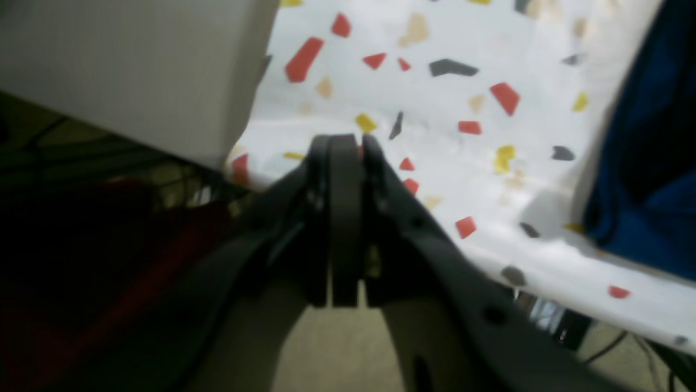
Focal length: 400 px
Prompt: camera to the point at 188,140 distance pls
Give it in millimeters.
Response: 201 millimeters.

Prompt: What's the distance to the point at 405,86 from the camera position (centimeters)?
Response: 17.3 centimeters.

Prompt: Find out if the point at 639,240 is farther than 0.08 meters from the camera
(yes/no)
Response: Yes.

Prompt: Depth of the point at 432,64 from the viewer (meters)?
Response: 0.170 meters.

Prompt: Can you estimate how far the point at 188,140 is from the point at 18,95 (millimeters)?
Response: 105 millimeters.

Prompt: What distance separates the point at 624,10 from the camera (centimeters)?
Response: 15.4 centimeters.

